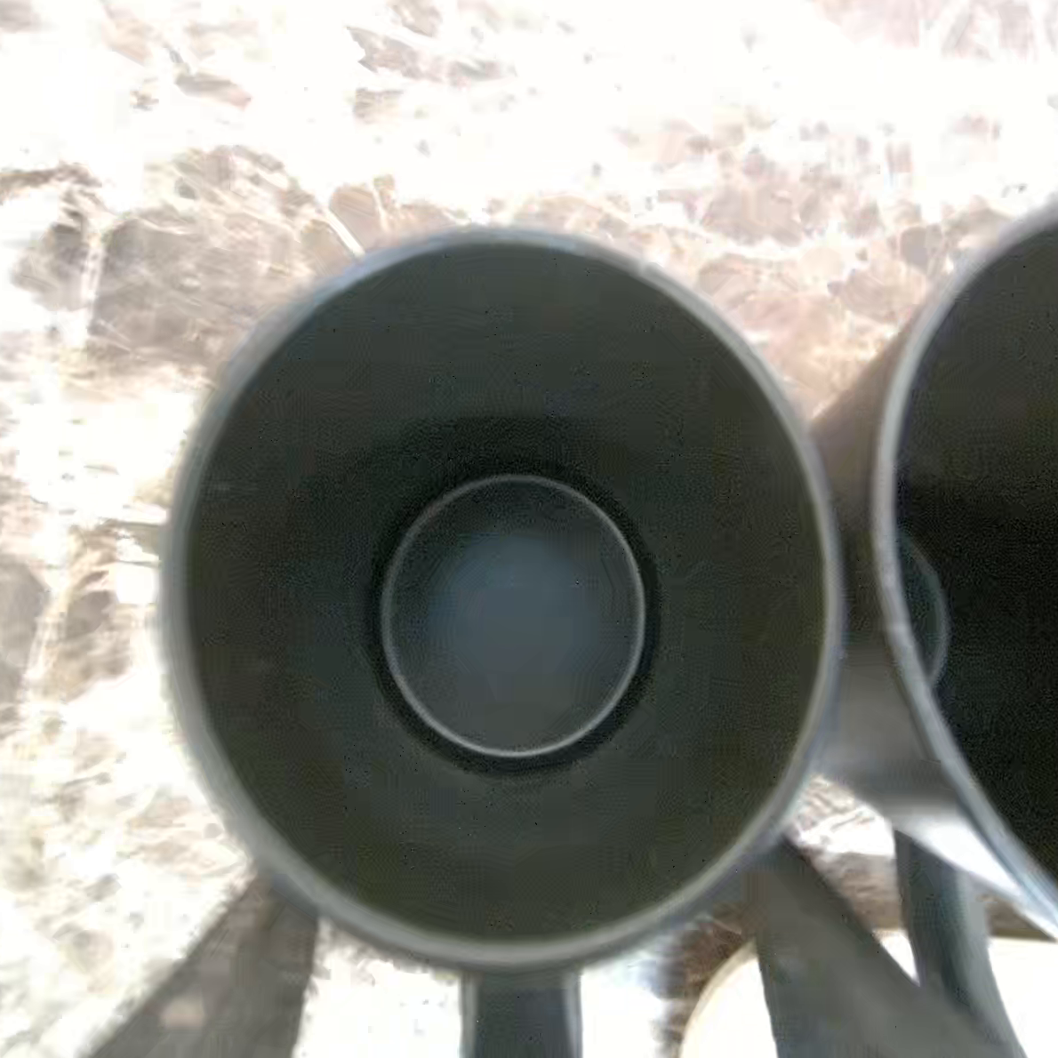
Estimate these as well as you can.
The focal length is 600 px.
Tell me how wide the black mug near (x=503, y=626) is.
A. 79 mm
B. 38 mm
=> A
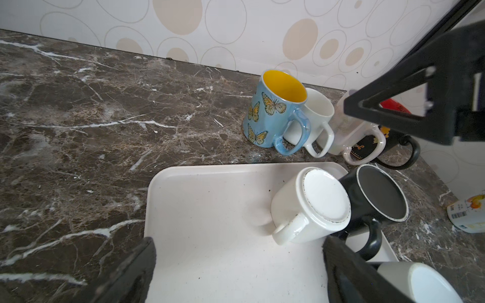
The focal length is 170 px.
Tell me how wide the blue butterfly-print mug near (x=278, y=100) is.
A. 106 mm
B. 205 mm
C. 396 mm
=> A
